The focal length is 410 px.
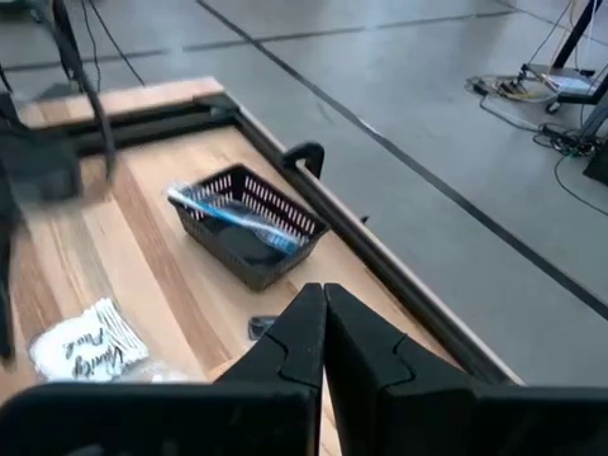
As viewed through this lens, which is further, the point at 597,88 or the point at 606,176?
the point at 597,88

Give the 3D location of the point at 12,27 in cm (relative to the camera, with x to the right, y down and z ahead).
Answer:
(-213.2, -146.6, 287.4)

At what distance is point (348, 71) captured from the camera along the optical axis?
304.7cm

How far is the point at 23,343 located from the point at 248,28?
3.505 metres

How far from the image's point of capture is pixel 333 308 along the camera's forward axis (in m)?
0.088

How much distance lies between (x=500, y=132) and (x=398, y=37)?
154.9cm

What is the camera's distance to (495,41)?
3.981 meters

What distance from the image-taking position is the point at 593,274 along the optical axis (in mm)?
1859

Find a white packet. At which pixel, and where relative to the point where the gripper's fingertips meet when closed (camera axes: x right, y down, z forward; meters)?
(88, 342), offset (-0.210, 0.090, 0.269)

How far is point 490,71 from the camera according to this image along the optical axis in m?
3.410

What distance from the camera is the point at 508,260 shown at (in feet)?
6.036

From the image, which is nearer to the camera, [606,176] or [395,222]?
[395,222]

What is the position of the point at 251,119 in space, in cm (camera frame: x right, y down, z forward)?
(-8.8, -17.9, 67.7)

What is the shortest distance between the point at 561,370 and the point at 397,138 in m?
1.463

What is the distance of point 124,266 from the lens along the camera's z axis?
448 mm

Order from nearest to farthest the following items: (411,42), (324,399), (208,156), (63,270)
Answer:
(324,399), (63,270), (208,156), (411,42)

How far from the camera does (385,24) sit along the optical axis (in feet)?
12.889

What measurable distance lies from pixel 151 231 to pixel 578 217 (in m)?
2.288
